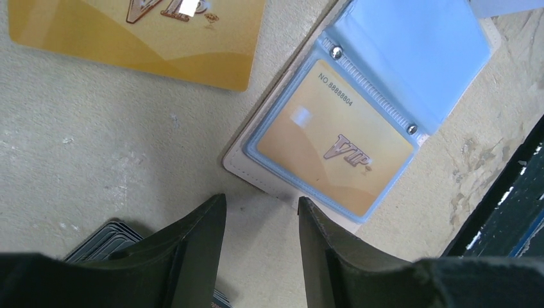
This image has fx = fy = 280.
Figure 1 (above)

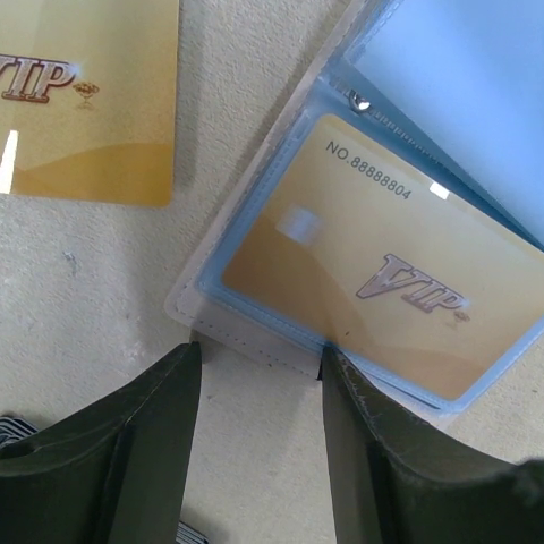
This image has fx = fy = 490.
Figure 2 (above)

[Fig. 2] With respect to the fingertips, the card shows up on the right side of the frame.
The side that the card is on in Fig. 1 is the left.
